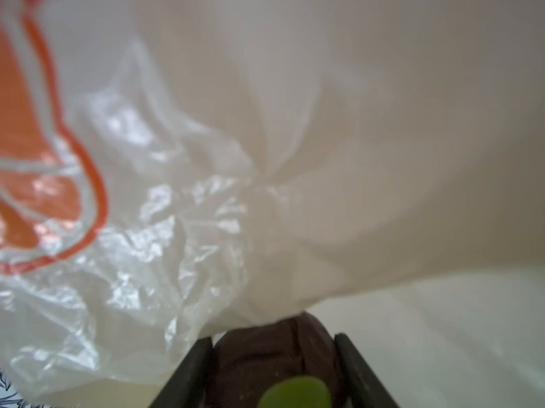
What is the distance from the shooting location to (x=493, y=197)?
0.109 metres

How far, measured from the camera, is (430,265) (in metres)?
0.138

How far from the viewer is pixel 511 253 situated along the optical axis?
0.108m

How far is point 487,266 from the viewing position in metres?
0.116

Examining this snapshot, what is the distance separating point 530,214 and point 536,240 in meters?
0.012

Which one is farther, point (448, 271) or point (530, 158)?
point (448, 271)

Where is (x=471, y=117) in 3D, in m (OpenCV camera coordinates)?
(0.093, -0.038, 0.109)

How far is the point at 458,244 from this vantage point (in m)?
0.124

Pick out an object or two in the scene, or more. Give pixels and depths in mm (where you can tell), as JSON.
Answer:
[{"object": "film", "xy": [377, 141]}, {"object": "dark maroon fruit", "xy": [272, 353], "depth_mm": 72}]

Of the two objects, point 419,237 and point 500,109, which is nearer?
point 500,109

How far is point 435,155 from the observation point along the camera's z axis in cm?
12.4

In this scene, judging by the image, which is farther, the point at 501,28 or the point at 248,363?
the point at 501,28

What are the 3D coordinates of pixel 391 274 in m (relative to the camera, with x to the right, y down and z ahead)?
(0.085, 0.048, 0.161)

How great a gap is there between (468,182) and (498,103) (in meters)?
0.034

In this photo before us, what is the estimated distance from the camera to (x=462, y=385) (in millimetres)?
138

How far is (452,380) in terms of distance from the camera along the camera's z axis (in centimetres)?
14.2

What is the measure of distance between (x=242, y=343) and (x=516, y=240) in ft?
0.431

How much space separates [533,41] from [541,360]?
0.134 meters
